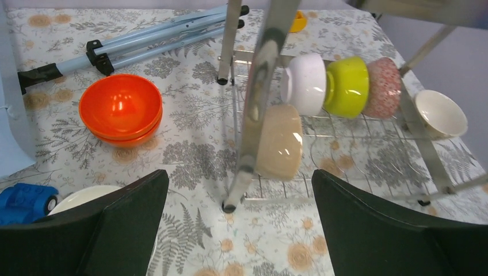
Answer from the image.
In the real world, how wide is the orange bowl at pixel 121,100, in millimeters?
112 millimeters.
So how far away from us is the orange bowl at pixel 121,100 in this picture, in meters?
0.382 meters.
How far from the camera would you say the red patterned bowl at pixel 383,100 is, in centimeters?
42.2 centimeters.
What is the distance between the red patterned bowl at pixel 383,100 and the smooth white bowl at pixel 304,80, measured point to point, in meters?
0.150 meters.
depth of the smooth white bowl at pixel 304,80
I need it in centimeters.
39.1 centimeters.
